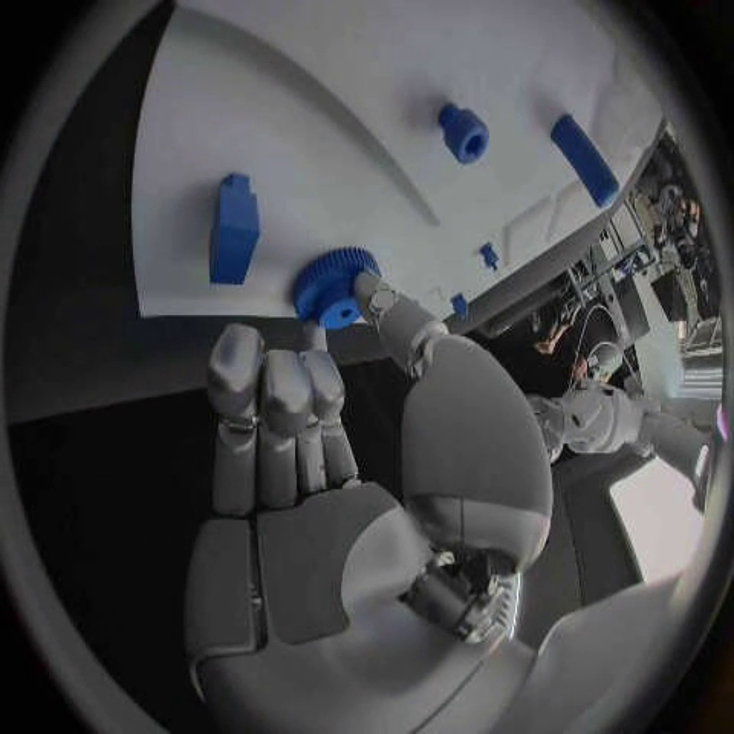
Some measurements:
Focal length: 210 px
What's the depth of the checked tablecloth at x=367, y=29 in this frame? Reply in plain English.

This photo doesn't show any checked tablecloth.

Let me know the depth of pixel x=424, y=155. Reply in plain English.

The depth of pixel x=424, y=155 is 6.6 cm.

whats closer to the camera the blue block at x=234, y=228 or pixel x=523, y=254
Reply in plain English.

Comparing the blue block at x=234, y=228 and pixel x=523, y=254, the smaller distance from the camera belongs to the blue block at x=234, y=228.

